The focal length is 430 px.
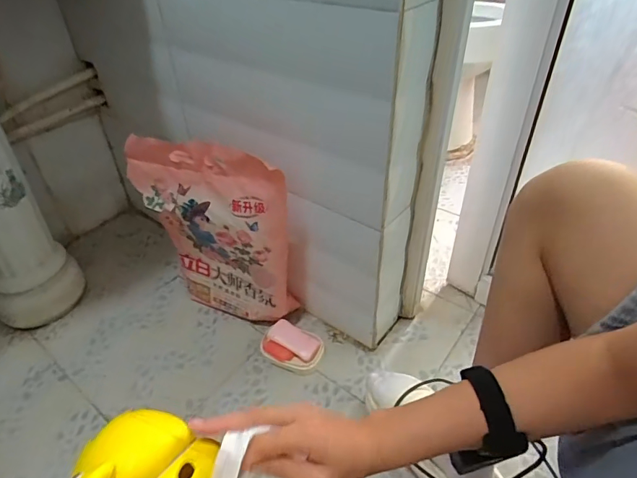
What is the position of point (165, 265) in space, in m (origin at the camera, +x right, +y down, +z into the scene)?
(-0.393, 0.067, 1.084)

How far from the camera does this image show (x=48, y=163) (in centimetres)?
105.1

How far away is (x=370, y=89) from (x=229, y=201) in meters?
0.300

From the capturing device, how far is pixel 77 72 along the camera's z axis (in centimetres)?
99.2

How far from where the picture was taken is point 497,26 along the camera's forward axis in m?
1.154

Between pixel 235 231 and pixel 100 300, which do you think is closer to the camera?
pixel 235 231

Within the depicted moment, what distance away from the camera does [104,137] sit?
111.6 cm

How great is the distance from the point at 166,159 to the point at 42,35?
1.618ft

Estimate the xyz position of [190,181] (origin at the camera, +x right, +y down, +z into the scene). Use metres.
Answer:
(-0.220, -0.098, 0.721)

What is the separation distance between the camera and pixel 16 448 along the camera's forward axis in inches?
28.47

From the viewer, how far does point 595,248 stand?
0.384 m

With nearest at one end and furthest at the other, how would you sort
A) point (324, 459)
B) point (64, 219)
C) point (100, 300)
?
point (324, 459), point (100, 300), point (64, 219)

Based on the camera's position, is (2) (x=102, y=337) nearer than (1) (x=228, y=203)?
No

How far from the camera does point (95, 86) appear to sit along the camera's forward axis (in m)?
1.027

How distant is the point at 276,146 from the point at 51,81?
630 millimetres

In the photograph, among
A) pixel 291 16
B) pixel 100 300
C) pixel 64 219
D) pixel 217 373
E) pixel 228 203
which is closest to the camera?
pixel 291 16

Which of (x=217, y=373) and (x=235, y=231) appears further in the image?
(x=217, y=373)

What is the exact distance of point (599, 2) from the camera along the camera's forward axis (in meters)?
0.524

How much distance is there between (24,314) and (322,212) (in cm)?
68.7

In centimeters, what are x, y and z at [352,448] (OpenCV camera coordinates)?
(2.8, 17.3, 36.1)

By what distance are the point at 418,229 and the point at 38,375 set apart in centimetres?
78.7

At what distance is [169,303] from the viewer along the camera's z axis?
96.8 centimetres

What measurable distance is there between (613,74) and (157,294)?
0.940 meters
